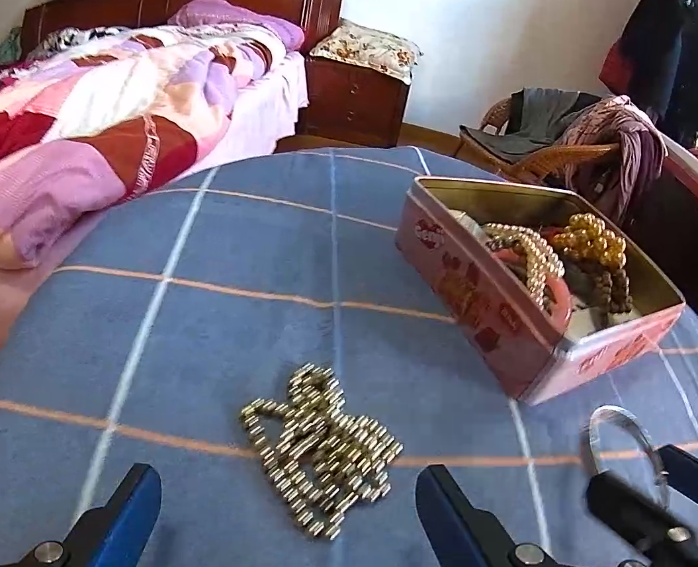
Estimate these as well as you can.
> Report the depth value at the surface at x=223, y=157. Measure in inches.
approx. 34.0 inches
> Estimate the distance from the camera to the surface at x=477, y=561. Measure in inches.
approx. 2.6 inches
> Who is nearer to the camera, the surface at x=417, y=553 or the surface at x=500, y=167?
the surface at x=417, y=553
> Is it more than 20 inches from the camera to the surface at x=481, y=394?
nope
